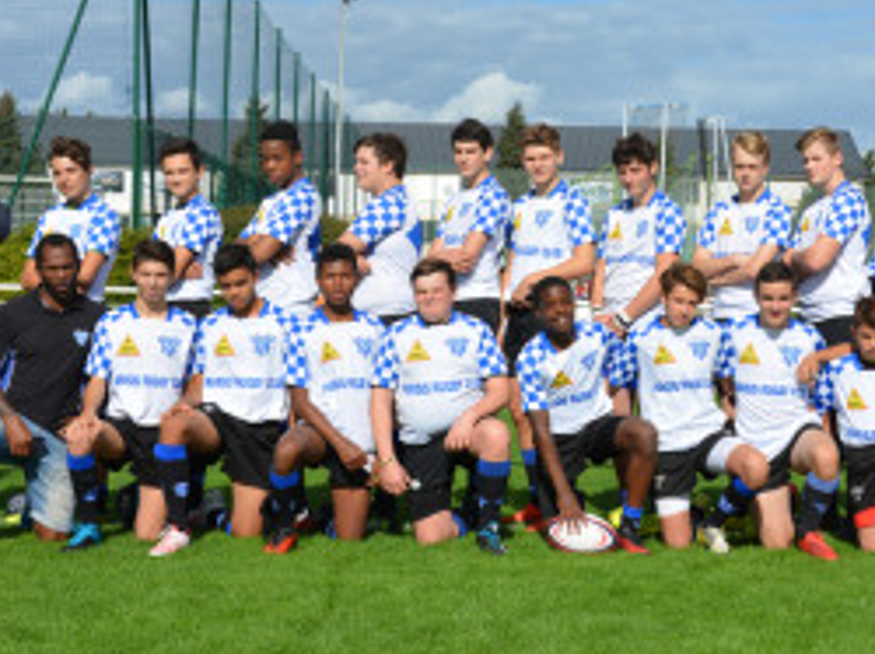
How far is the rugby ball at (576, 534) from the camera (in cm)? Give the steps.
Opposite edges: (546, 534), (615, 534)
True size ≈ 26.8 cm
Size in pixels = 615 - 546 = 69 px
Focal length ≈ 1340 px
Depth = focal length * true size / size in pixels = 1340 * 26.8 / 69 = 520.5 cm
